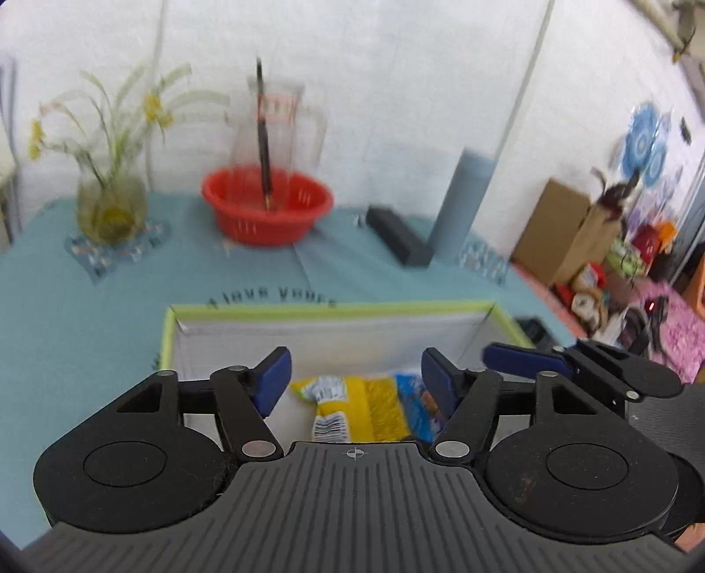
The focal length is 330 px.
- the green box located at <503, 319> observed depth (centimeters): 28.5
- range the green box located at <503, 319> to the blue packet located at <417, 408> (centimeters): 11.5
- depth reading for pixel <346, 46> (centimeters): 42.4
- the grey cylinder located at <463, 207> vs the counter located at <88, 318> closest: counter
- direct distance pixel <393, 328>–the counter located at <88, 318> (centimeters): 30.5
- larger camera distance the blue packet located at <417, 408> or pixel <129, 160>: pixel <129, 160>
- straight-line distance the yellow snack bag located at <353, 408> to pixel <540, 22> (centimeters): 77.1
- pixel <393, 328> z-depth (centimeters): 26.8
